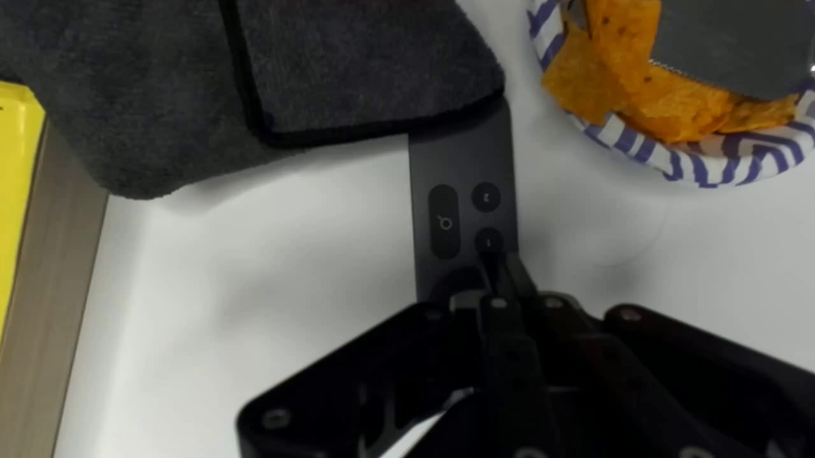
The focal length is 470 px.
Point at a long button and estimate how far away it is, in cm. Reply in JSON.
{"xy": [442, 201], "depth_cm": 20.1}
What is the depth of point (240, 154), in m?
0.167
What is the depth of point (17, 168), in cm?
14.8
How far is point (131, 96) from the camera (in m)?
0.150
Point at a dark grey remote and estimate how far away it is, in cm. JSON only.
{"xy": [462, 169], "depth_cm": 20.3}
